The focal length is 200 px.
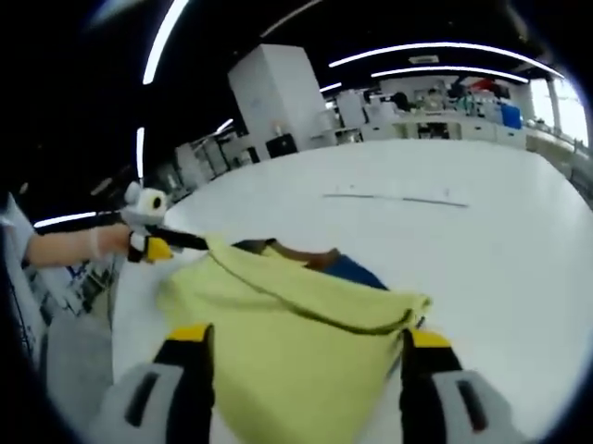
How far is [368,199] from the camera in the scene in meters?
0.343

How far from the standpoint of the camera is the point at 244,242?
32.8 cm

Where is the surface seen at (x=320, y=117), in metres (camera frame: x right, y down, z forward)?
(0.196, -1.625, 2.260)

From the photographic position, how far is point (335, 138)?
105.28 inches

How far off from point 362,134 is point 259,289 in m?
2.306

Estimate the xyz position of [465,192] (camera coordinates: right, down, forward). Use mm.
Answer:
(288, -81, 257)

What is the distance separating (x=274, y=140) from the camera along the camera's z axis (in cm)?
243.1

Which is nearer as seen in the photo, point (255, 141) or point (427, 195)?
point (427, 195)

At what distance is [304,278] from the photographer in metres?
0.200

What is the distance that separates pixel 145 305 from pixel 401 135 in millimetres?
2734

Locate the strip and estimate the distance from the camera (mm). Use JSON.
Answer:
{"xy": [434, 202], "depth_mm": 269}

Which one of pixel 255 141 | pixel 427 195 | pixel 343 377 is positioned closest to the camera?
pixel 343 377

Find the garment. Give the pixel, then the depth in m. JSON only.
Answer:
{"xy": [296, 351], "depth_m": 0.141}

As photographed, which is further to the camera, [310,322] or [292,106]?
[292,106]

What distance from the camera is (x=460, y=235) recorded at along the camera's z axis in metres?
0.193

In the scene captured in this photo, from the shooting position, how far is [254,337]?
0.532 ft

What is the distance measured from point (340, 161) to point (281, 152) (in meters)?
2.121

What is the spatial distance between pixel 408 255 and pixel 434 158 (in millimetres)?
410

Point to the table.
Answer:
(481, 240)

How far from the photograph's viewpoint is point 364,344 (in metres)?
0.128
